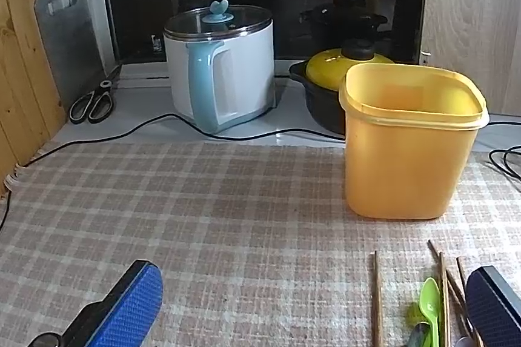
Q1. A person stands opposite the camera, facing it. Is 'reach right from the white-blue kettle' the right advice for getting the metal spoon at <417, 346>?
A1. No.

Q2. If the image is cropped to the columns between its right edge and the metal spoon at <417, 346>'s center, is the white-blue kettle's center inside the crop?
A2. No.

